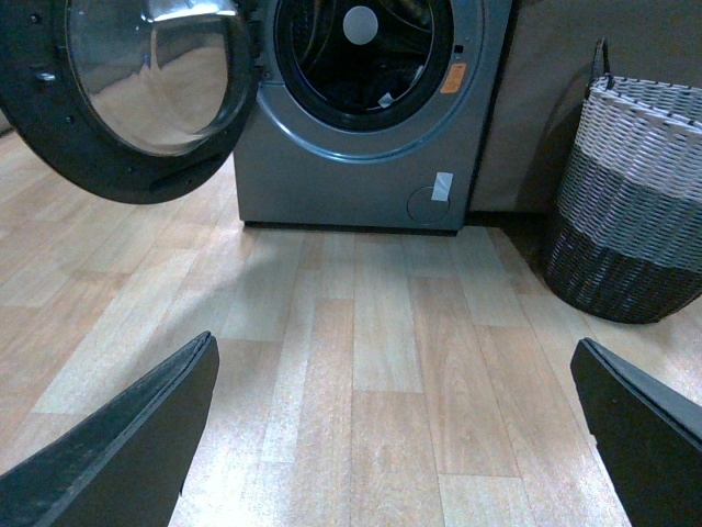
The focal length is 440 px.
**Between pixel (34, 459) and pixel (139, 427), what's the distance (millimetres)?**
The straight-line distance between pixel (34, 459) and pixel (139, 427) is 14 mm.

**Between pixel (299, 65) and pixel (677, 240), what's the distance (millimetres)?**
The straight-line distance between pixel (299, 65) and pixel (677, 240) is 861 mm.

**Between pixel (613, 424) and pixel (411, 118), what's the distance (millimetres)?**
The straight-line distance between pixel (613, 424) and pixel (411, 118) is 1016 mm.

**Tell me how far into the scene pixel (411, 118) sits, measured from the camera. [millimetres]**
The camera is separated from pixel (411, 118) by 1024 mm.

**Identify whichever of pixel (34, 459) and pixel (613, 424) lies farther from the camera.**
Between pixel (613, 424) and pixel (34, 459), the one that lies farther from the camera is pixel (613, 424).

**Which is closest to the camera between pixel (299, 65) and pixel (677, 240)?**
In this photo, of pixel (299, 65) and pixel (677, 240), the one closer to the camera is pixel (677, 240).

